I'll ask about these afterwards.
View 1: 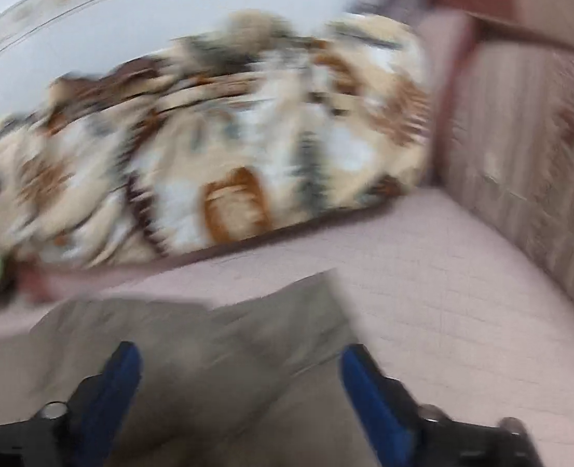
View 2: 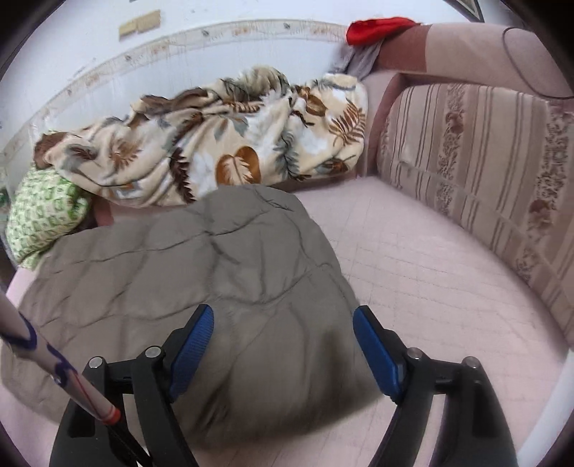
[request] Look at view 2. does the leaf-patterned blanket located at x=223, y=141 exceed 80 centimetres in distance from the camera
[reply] no
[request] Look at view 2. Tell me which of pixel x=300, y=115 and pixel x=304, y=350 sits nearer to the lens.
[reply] pixel x=304, y=350
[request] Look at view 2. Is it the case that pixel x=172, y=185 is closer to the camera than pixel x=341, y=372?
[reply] no
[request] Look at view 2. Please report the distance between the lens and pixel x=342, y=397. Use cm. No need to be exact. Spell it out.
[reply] twelve centimetres
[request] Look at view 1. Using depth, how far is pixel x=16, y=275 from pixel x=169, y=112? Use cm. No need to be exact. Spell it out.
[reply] forty-three centimetres
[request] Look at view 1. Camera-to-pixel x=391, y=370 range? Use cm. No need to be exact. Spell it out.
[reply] thirty-two centimetres
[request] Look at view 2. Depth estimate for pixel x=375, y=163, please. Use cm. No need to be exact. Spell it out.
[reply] sixty-one centimetres
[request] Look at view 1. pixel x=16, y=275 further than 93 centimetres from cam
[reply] no
